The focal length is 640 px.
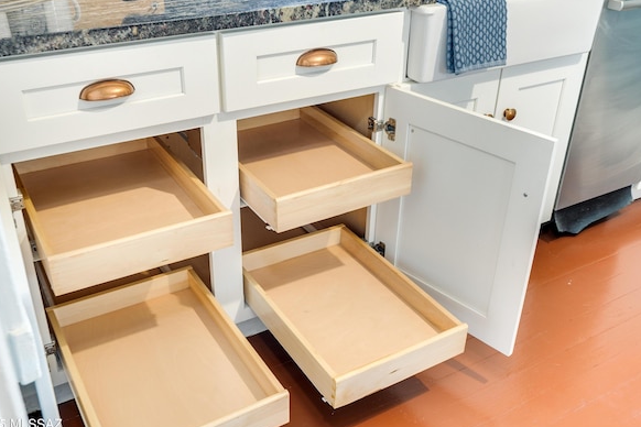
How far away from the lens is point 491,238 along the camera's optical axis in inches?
56.1

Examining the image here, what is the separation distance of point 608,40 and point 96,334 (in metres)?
1.65

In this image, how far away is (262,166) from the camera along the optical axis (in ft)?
5.36

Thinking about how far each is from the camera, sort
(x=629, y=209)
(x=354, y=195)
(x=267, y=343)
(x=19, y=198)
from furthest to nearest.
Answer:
1. (x=629, y=209)
2. (x=267, y=343)
3. (x=354, y=195)
4. (x=19, y=198)

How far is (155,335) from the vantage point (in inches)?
57.9

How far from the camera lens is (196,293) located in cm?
159

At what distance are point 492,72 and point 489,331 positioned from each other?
69cm

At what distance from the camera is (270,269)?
5.68ft

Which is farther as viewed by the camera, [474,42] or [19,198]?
[474,42]

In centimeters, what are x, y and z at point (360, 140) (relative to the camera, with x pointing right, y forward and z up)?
(10, 166, 19)

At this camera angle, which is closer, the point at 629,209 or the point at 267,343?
the point at 267,343

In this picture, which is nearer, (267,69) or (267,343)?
(267,69)

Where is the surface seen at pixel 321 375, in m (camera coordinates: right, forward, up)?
(0.00, 1.32, -0.34)

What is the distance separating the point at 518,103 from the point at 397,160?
1.65 ft

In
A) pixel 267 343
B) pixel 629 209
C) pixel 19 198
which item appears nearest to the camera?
pixel 19 198

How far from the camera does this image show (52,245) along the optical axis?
1.26m

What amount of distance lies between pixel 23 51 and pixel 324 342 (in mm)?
875

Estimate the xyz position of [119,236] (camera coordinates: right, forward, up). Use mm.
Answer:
(-410, 1299, -46)

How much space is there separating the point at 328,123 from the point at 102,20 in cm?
74

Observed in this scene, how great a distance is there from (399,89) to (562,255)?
0.97 metres

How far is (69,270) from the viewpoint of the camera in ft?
3.79

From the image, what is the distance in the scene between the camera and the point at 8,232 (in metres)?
1.08

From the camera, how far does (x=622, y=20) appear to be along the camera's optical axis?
190cm
